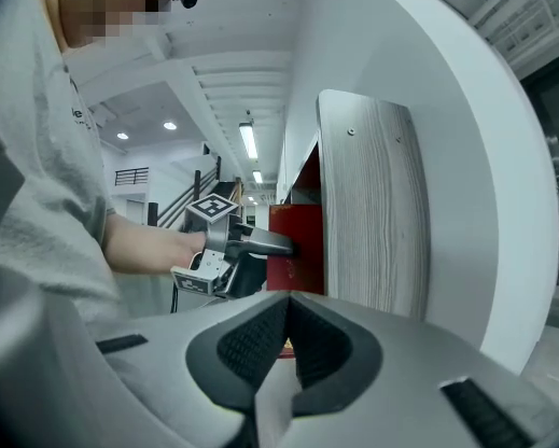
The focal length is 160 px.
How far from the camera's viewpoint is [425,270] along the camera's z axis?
0.161 metres

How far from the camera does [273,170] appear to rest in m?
5.505

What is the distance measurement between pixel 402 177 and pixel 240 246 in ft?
0.766

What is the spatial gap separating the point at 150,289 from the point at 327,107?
388.8 centimetres

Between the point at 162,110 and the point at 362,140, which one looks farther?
the point at 162,110

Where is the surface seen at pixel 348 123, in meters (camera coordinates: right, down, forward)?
(0.082, -0.121, 0.164)

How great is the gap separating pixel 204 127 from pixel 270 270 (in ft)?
10.277

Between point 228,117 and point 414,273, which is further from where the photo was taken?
point 228,117

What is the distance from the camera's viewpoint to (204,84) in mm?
1735

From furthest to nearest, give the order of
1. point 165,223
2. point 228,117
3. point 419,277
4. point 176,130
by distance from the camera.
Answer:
point 176,130
point 165,223
point 228,117
point 419,277

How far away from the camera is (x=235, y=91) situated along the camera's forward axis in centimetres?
193.6

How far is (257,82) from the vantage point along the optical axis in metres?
1.800

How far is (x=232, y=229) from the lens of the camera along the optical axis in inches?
9.42

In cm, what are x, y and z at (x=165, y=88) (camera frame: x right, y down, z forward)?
(-392.8, -440.1, 379.0)

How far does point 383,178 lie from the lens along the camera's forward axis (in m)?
0.164

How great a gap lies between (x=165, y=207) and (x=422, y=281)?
4.878 m

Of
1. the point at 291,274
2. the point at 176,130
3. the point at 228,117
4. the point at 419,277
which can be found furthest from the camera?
the point at 176,130

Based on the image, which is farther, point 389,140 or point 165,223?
point 165,223

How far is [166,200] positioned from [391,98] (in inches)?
193.01

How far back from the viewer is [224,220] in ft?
0.771

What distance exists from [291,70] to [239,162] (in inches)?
137.70

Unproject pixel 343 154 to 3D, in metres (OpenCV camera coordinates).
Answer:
(0.071, -0.078, 0.164)

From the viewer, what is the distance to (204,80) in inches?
65.09
